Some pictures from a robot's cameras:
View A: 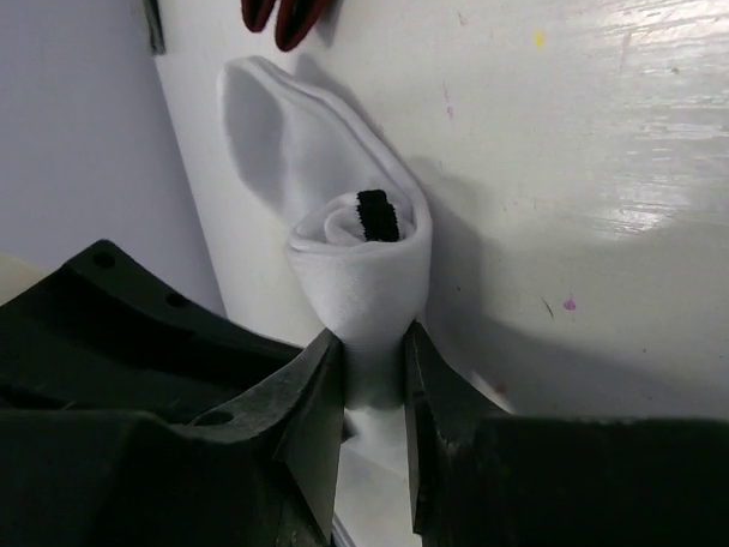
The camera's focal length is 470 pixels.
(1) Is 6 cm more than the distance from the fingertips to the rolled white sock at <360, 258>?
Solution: yes
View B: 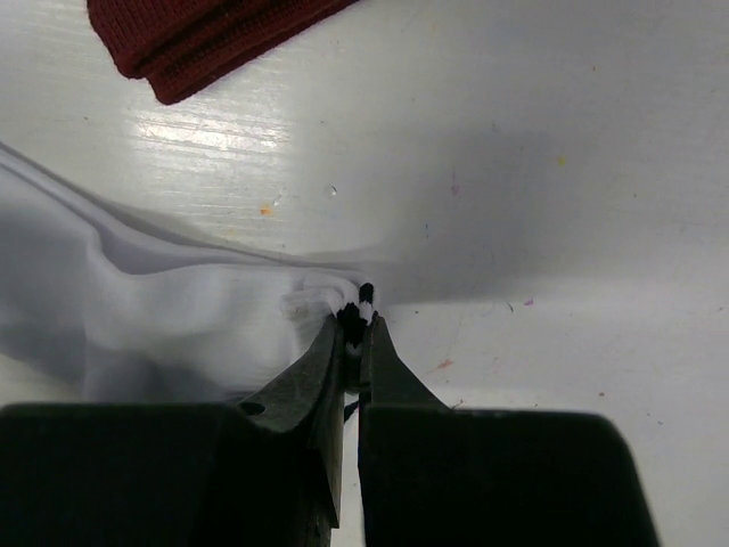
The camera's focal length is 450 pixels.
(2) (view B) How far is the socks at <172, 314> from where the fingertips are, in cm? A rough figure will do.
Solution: 7 cm
